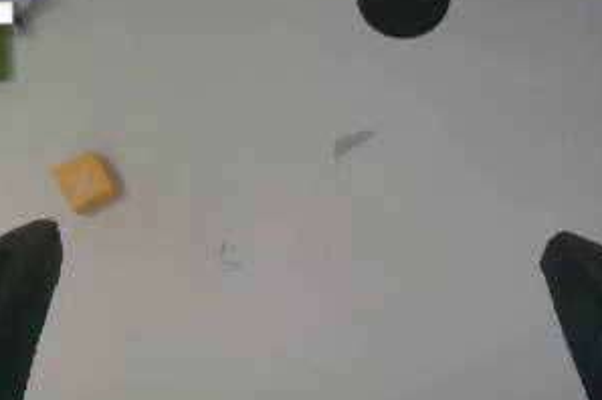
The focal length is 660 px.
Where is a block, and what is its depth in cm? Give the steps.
Location: (81, 176)
Edge pixels: (62, 194), (108, 169)
Apparent size = √((108 − 62)² + (194 − 169)²) = 52 px
Real size ≈ 3.2 cm
Depth = focal length × real size / apparent size = 660 × 3.2 / 52 = 40.6 cm
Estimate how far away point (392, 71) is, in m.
0.413
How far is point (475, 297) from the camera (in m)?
0.391
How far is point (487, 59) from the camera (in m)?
0.410
